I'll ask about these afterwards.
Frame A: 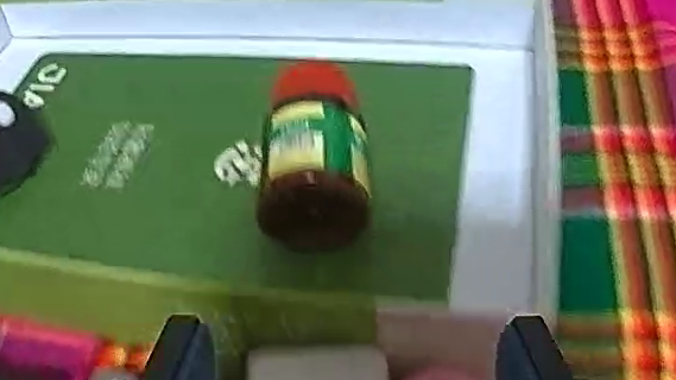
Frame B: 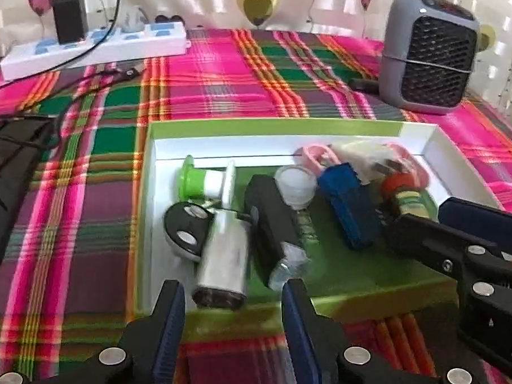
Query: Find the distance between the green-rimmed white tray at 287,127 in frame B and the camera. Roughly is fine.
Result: Around 25 cm
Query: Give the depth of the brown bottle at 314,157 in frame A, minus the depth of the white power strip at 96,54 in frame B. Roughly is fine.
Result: -19 cm
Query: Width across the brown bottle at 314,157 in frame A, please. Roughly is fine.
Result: Around 3 cm
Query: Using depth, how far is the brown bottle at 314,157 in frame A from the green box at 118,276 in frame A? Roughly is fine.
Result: Around 6 cm
